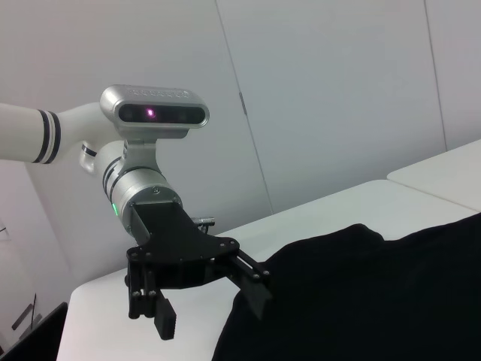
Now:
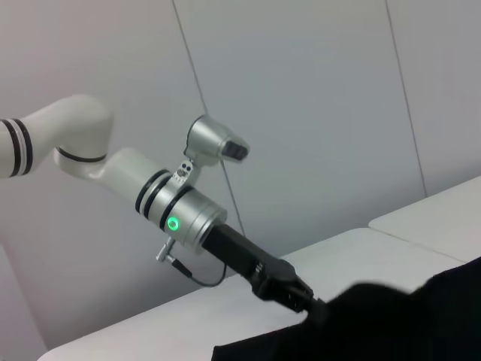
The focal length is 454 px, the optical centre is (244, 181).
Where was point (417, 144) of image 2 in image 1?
[439, 98]
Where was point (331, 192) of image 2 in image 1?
[351, 145]
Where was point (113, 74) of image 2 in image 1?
[139, 24]
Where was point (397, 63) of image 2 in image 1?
[422, 15]
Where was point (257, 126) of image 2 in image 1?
[279, 78]
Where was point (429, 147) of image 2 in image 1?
[451, 101]
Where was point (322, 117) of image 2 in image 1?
[344, 70]
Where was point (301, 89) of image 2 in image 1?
[324, 41]
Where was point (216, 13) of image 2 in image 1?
out of view
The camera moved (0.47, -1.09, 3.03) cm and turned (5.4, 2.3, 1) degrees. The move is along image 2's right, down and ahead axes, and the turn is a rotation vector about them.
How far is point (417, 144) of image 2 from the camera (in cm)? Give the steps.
Same point in image 1: (439, 98)
Lens distortion: small
With the camera's turn undone = (439, 98) rotated by (-5.4, -2.3, -1) degrees = (414, 139)
Disparity in y = 139 - 144 = -5 px, too small to triangulate
Depth by eye: about 92.3 cm
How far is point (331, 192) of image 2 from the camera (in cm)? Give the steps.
Same point in image 1: (351, 145)
Lens distortion: small
With the camera's turn undone = (351, 145) rotated by (-5.4, -2.3, -1) degrees = (331, 186)
Disparity in y = 186 - 192 = -6 px, too small to triangulate
Depth by eye: about 90.7 cm
